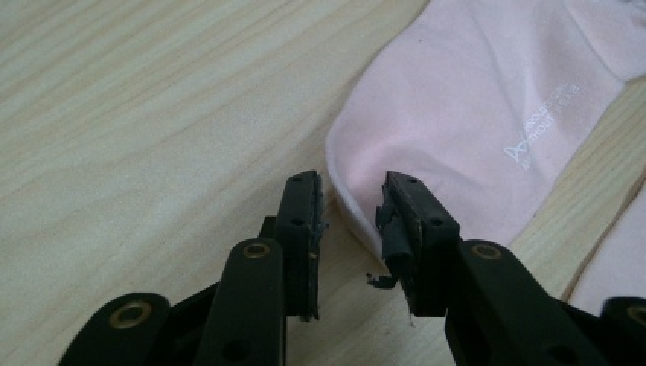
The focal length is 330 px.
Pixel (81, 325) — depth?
About 0.102 meters
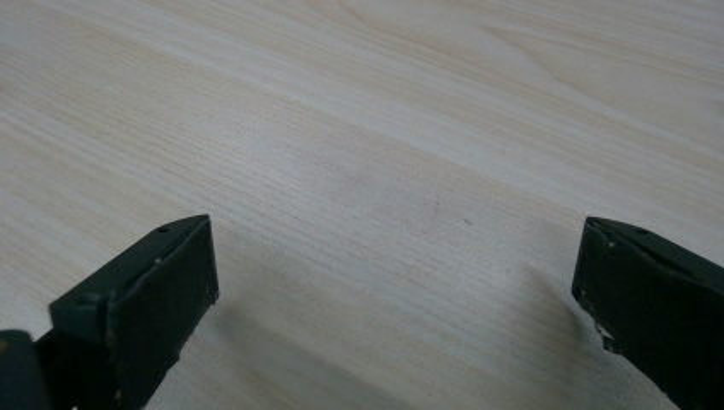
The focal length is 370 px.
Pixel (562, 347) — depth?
About 0.098 meters
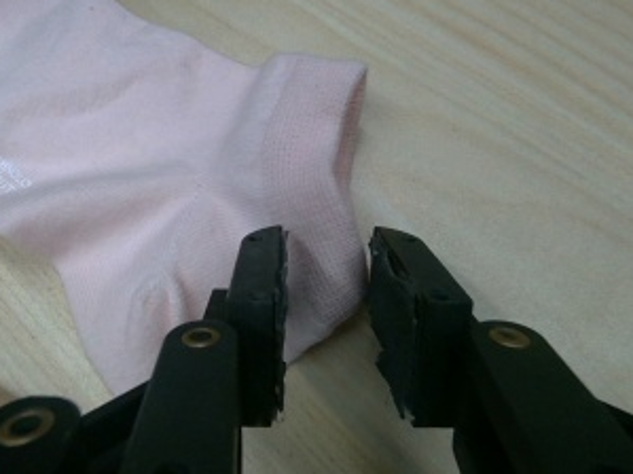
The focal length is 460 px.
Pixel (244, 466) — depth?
About 0.104 meters
